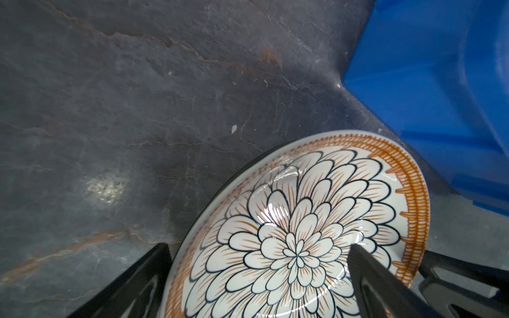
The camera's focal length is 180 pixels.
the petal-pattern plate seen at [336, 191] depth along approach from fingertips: 5.6cm.
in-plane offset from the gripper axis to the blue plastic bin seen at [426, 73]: 10.0cm right, 8.0cm up.
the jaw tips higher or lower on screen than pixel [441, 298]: Higher.
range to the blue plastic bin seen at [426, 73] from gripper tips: 13.7cm.
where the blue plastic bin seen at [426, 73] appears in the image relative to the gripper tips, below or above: Above.
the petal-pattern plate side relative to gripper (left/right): Right.
